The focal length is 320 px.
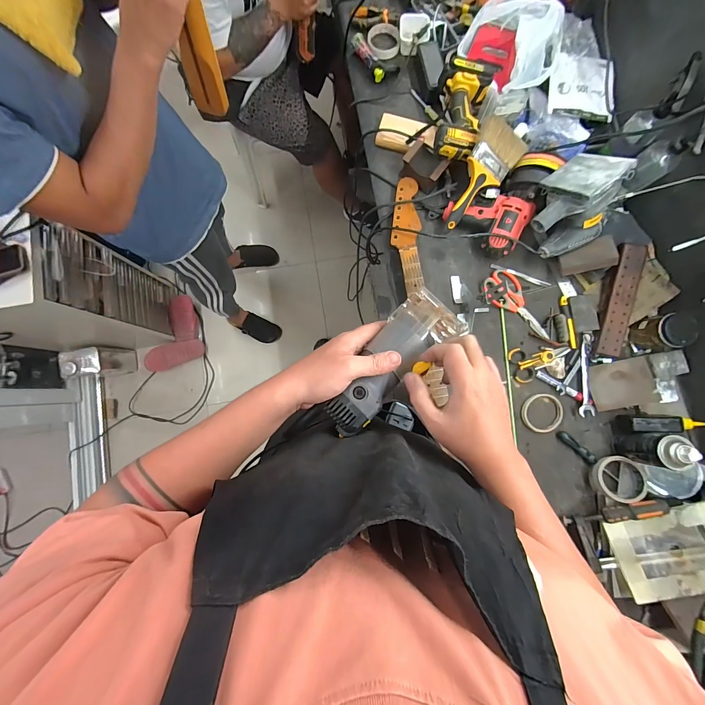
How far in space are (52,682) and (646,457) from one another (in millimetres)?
862

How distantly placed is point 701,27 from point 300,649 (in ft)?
3.37

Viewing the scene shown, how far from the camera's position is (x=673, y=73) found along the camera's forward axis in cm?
59.3

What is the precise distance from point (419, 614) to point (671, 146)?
894mm

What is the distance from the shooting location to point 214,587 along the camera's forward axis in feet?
0.58

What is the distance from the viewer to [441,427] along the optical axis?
0.36 m

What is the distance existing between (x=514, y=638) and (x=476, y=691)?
0.146 ft

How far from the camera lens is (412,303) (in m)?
0.44

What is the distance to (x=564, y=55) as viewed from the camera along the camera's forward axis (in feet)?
2.37

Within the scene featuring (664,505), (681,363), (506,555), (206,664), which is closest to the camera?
(206,664)

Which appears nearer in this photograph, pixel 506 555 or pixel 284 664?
pixel 284 664

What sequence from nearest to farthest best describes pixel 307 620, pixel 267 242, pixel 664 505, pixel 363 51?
pixel 307 620 → pixel 664 505 → pixel 363 51 → pixel 267 242

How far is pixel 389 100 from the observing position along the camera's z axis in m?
0.82

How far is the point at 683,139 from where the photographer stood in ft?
1.94

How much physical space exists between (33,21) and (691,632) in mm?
1374

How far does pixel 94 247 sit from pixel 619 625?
142.2 cm

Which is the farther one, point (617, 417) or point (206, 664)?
point (617, 417)

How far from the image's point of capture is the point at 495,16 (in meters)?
0.73

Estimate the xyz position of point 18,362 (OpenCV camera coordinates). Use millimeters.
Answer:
(-1376, 43, 1319)

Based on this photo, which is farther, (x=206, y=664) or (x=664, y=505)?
(x=664, y=505)

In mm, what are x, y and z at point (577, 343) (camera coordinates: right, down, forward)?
(510, -20, 727)

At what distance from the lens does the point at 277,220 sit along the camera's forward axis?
1577mm

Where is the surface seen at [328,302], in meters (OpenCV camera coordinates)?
(-0.114, -0.241, 1.537)
